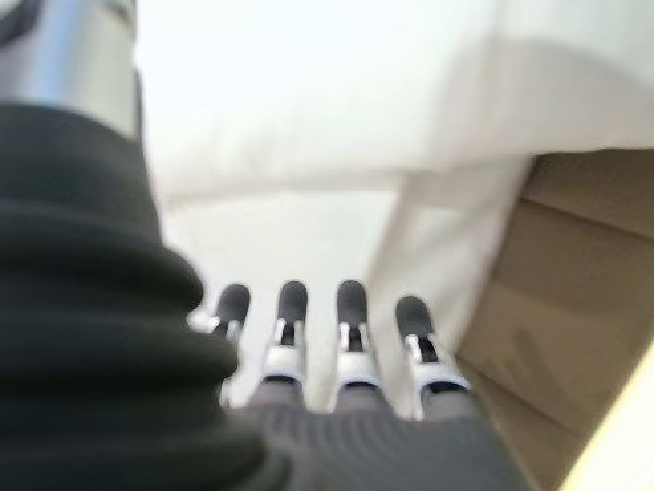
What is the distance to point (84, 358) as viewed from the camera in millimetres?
47

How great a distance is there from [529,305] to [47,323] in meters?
0.50

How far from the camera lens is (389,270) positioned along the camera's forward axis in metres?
0.46

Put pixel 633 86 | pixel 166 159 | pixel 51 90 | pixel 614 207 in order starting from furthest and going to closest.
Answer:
pixel 166 159
pixel 614 207
pixel 633 86
pixel 51 90

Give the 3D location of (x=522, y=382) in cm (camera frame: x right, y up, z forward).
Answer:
(22.1, -15.7, 47.2)

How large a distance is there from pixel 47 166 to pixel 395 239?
16.03 inches

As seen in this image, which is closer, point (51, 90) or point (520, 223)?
point (51, 90)

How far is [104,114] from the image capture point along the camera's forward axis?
0.07 metres

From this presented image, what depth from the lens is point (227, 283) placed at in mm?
655

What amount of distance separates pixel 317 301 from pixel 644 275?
330 millimetres

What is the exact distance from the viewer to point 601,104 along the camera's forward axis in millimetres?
303

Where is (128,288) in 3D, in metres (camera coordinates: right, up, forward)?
(-0.031, -0.007, 0.058)

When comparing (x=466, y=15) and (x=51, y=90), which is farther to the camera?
(x=466, y=15)

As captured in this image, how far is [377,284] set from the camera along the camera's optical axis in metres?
0.46

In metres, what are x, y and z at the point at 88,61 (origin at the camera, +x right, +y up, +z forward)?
(-0.044, 0.034, 0.071)

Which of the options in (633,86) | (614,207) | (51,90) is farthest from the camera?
(614,207)

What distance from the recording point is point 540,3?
0.965ft

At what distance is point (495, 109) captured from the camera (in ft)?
1.03

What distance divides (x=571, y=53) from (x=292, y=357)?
29.4 centimetres

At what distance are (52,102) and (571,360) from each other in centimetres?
50.8

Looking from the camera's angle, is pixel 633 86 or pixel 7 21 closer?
pixel 7 21

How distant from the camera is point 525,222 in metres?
0.48
